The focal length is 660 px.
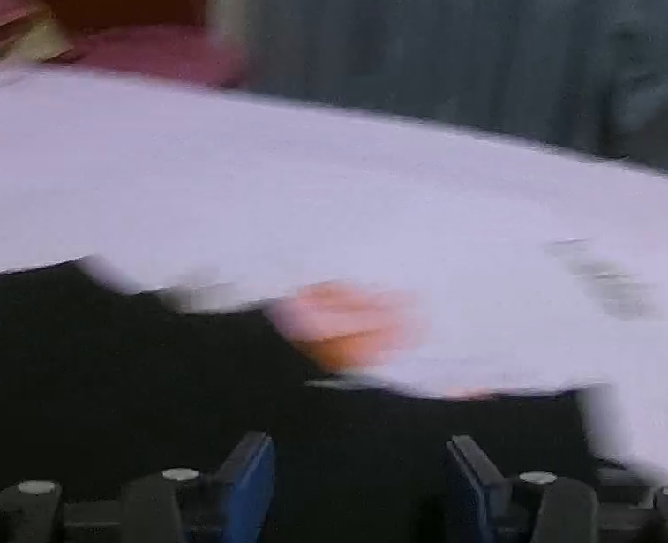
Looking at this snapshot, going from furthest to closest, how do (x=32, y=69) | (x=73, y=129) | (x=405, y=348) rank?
(x=32, y=69), (x=73, y=129), (x=405, y=348)

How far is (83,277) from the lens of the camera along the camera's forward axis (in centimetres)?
27.7

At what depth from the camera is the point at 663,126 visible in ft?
3.994

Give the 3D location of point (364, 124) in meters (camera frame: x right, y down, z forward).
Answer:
(0.020, -0.102, 0.445)

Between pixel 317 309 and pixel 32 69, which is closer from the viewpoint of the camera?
pixel 317 309

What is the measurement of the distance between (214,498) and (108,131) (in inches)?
14.59

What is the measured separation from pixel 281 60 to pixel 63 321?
1379 mm

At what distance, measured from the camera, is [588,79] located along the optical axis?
51.74 inches

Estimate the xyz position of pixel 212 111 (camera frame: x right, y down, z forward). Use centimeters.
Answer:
(-8.7, -11.3, 45.1)

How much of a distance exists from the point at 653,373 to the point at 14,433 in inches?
9.90

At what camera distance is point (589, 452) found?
198 millimetres

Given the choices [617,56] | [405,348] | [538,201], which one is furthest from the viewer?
[617,56]

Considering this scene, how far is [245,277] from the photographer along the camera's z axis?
293 millimetres

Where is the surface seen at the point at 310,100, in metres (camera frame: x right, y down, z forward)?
(-0.060, -0.414, 1.552)

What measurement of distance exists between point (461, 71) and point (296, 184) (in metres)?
1.157

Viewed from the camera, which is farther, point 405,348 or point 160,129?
point 160,129

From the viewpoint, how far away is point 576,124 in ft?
4.508

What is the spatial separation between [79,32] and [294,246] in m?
1.643

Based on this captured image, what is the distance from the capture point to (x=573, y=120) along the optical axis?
1.374 metres

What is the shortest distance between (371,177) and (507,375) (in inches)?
6.58

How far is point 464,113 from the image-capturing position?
57.20 inches

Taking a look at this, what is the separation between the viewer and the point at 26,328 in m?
0.250

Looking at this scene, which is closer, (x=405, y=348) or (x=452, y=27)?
(x=405, y=348)
